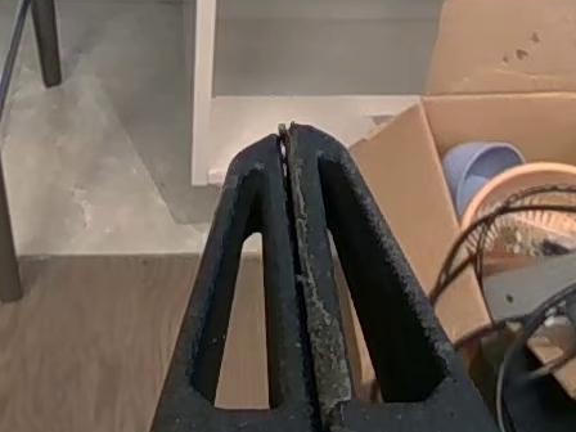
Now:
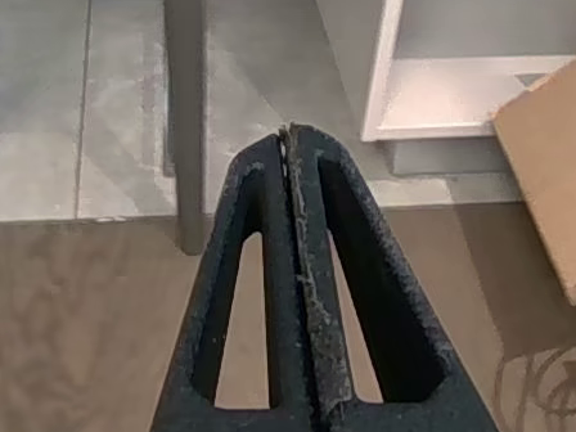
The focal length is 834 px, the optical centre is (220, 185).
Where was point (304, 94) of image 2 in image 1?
[166, 128]
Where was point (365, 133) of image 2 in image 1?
[194, 176]
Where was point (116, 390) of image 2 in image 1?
out of view
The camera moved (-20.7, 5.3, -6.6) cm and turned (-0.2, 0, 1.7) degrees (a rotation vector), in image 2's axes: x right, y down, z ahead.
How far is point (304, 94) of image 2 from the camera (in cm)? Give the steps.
In image 1: (166, 128)
Lens distortion: small
With the camera's turn undone = (166, 128) rotated by (0.2, 0, -1.7) degrees = (164, 127)
Parallax in x = 164 − 304 = -140 px
Pixels from centre = 164 − 220 = -56 px
Depth = (focal length × move right − pixels from centre × move ahead) / parallax = (834 × (-20.7) − (-56) × (-6.6)) / (-140) = (-17263.8 − 369.6) / (-140) = -17633.4 / (-140) = 126.0 cm
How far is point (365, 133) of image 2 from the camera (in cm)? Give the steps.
In image 1: (194, 176)
Lens distortion: small
With the camera's turn undone = (194, 176) rotated by (0.2, 0, -1.7) degrees = (194, 174)
Parallax in x = 194 − 365 = -171 px
Pixels from centre = 194 − 220 = -26 px
Depth = (focal length × move right − pixels from centre × move ahead) / parallax = (834 × (-20.7) − (-26) × (-6.6)) / (-171) = (-17263.8 − 171.6) / (-171) = -17435.4 / (-171) = 102.0 cm
